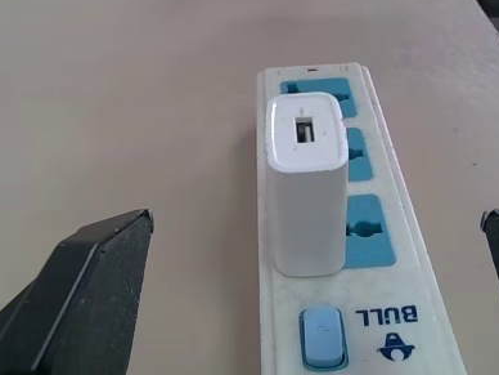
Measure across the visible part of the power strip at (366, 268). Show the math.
Real size ~ 5.7 cm
Edges: (259, 275), (430, 264)
Size in pixels = sqrt((430 - 259)**2 + (275 - 264)**2) = 171 px
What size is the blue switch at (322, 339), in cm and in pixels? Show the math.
Real size ~ 1.9 cm
Edges: (320, 306), (325, 371)
Size in pixels = sqrt((325 - 320)**2 + (371 - 306)**2) = 65 px
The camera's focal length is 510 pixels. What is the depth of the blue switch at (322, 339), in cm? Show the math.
Depth = focal length * real size / size in pixels = 510 * 1.9 / 65 = 14.9 cm
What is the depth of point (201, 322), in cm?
19.3
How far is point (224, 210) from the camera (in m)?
0.23
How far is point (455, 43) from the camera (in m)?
0.34
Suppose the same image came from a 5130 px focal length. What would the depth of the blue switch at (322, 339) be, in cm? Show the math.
Depth = focal length * real size / size in pixels = 5130 * 1.9 / 65 = 150.0 cm
